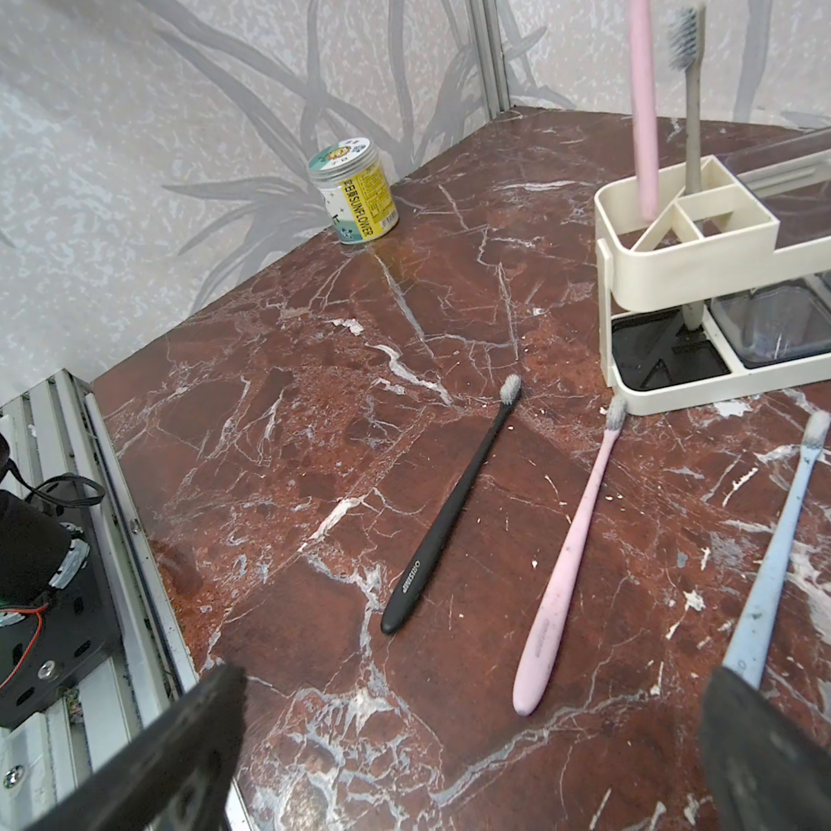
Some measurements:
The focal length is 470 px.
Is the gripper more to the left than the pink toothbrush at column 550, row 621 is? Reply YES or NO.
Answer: YES
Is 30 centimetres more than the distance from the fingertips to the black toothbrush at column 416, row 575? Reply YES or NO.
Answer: YES
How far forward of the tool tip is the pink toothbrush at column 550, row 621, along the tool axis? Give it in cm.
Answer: 10.7
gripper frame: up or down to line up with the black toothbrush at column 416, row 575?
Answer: down
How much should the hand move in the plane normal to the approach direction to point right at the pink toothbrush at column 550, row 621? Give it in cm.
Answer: 4.1 right, 10.4 down
